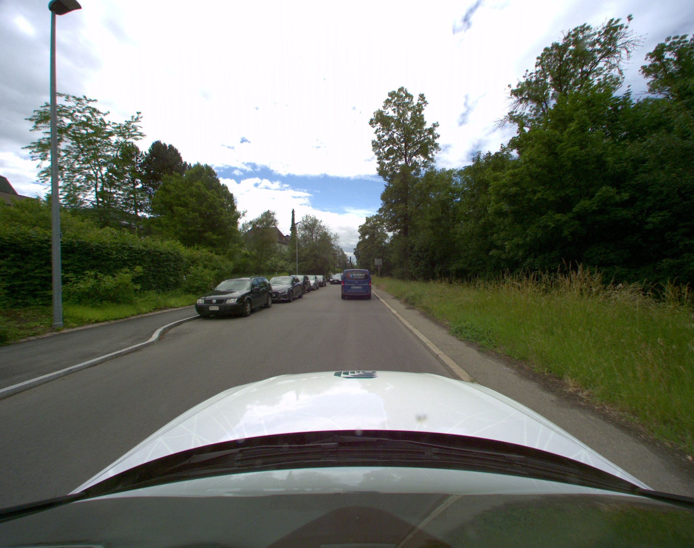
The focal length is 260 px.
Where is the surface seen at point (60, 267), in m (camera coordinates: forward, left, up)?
(8.02, 8.99, 0.15)

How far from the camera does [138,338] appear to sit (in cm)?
598

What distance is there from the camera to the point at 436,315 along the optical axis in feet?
29.2

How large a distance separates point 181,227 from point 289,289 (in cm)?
1456

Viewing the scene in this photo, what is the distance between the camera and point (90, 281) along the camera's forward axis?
26.1 ft

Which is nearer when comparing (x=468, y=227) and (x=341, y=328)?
(x=341, y=328)

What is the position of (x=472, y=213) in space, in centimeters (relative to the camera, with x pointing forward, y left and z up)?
(1967, -914, 443)

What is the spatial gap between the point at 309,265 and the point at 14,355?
45.4 m

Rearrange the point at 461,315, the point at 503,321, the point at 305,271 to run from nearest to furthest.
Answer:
the point at 503,321, the point at 461,315, the point at 305,271

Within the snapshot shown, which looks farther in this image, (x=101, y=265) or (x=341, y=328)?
(x=101, y=265)

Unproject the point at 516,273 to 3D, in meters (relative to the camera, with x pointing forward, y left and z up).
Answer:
(16.87, -10.70, -0.07)

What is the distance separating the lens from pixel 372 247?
57.8m

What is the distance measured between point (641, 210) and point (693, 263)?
7.33 feet

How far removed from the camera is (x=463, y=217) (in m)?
22.0

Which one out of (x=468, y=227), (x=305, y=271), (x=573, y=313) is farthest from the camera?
(x=305, y=271)

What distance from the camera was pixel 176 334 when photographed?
22.2 ft

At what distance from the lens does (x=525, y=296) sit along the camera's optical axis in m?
6.17

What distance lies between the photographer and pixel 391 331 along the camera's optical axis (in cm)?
699

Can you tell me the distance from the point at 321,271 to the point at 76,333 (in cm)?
5129

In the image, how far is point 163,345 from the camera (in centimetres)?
575

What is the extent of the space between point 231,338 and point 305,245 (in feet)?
163

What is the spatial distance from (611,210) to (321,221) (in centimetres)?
4749
